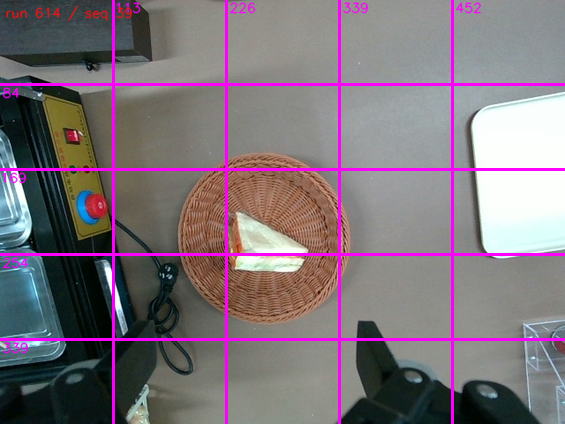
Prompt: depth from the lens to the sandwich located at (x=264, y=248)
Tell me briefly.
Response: About 52.1 cm.

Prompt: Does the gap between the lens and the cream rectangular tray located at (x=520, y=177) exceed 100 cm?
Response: no

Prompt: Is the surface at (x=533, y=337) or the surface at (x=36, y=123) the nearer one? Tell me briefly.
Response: The surface at (x=36, y=123), it seems.

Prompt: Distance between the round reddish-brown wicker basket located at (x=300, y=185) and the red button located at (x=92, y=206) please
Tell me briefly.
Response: 34.8 cm or so.

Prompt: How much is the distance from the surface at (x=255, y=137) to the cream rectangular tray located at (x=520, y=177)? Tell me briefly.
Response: roughly 46.3 cm

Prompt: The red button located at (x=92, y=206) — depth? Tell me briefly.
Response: The red button located at (x=92, y=206) sits about 56.3 cm away.

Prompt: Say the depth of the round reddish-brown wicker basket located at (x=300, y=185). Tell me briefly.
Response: Around 59.1 cm.

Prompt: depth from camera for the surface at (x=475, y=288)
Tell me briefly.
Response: I'd say 61.9 cm.

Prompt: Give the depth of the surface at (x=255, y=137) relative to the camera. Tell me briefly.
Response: Its depth is about 60.6 cm.

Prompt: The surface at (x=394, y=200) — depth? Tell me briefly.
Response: Maybe 60.7 cm.

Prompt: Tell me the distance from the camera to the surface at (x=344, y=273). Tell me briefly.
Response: Close to 63.1 cm.

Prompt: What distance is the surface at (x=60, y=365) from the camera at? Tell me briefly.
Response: It's about 56.2 cm away.

